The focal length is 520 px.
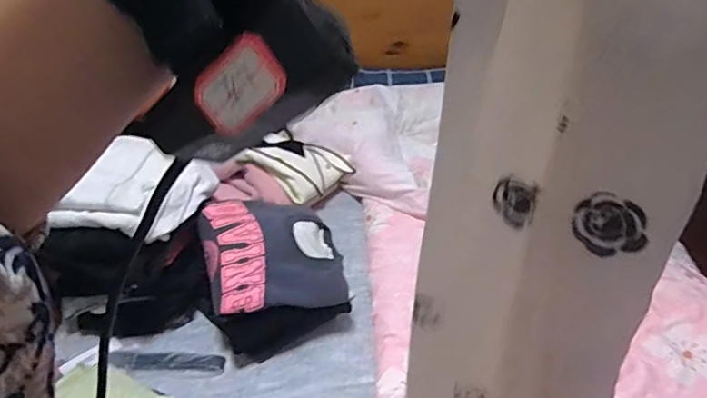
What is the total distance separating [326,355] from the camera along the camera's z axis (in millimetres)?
1120

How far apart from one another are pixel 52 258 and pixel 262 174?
0.565 metres

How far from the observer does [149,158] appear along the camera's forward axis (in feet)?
3.769

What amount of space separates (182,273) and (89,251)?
0.647 feet

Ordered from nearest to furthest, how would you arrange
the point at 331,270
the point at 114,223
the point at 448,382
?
the point at 448,382 < the point at 114,223 < the point at 331,270

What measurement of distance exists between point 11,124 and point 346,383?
0.985 metres

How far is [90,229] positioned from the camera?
103.5 cm

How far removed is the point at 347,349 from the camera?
3.722 ft

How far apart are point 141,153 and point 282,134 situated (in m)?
0.543

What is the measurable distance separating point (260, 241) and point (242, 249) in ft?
0.145

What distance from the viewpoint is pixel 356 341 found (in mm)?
1151

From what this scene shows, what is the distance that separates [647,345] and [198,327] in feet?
3.199

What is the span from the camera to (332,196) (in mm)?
1620

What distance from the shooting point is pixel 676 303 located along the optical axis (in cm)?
116.8

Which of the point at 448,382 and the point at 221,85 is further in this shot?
the point at 448,382

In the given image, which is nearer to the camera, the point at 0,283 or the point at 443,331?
the point at 0,283

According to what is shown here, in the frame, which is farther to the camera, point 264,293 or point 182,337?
point 182,337

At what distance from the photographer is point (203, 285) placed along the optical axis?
3.981 ft

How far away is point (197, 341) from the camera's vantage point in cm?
117.0

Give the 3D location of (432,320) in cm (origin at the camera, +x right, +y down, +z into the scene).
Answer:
(4.7, 7.2, 31.0)

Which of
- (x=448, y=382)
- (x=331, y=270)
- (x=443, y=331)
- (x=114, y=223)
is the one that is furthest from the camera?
(x=331, y=270)

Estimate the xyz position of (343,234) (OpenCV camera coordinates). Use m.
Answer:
(-0.029, 0.100, 1.455)

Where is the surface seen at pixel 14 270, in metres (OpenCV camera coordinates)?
(-0.108, 0.023, 0.166)
